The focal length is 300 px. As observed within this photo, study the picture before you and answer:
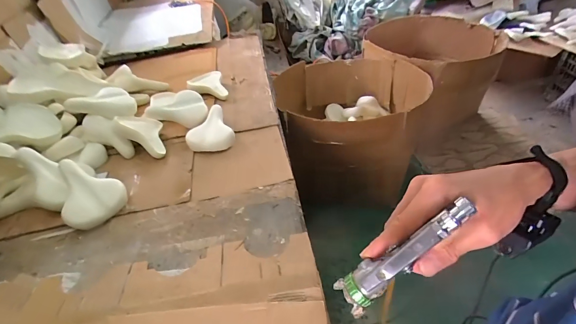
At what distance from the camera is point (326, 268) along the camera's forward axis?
1617 mm

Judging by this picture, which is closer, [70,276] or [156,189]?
[70,276]

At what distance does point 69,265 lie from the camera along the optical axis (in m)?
0.846

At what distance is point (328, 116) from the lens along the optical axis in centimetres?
232.6

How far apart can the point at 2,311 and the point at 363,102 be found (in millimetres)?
1984

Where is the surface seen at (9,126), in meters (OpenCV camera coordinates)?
(-1.122, -0.144, 1.194)

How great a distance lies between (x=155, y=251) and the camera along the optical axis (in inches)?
33.44

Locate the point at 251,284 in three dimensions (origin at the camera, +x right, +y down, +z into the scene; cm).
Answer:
(-8.7, 29.3, 70.9)

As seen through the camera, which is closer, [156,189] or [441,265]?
[441,265]

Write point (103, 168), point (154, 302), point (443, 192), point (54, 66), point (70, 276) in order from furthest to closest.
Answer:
1. point (54, 66)
2. point (103, 168)
3. point (70, 276)
4. point (154, 302)
5. point (443, 192)

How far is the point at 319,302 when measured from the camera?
65.0cm

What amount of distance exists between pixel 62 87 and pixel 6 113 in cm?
23.2

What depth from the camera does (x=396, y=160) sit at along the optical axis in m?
1.628

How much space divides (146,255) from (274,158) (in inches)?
23.97

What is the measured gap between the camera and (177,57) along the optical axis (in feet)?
6.938

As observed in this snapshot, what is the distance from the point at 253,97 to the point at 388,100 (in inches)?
41.76

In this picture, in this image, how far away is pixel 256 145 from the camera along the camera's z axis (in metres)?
1.247

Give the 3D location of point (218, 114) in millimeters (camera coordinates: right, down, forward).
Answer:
(-303, -208, 1303)

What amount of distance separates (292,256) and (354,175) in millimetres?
975

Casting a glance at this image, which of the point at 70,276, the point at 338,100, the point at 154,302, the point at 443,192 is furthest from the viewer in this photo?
the point at 338,100

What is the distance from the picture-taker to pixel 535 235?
0.929ft

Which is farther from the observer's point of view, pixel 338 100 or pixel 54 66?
pixel 338 100

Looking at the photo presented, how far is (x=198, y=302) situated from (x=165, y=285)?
0.106 meters
